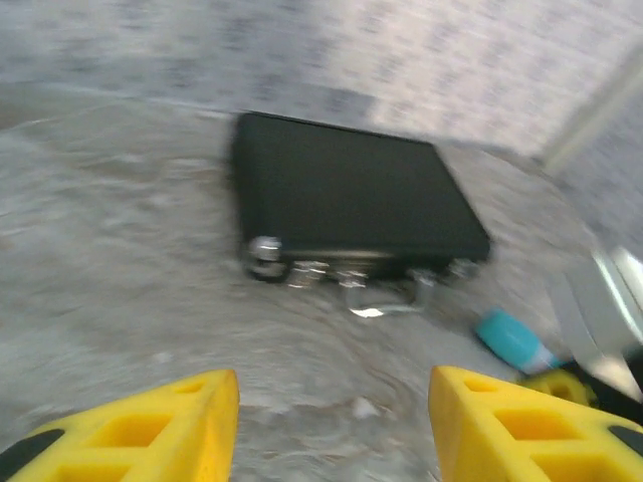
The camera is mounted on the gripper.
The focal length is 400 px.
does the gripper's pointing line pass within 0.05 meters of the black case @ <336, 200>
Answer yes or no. no
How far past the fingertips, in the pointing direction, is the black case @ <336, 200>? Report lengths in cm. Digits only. 32.3
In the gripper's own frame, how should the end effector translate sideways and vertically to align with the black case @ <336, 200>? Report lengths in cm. 0.5 right, then 6.8 down
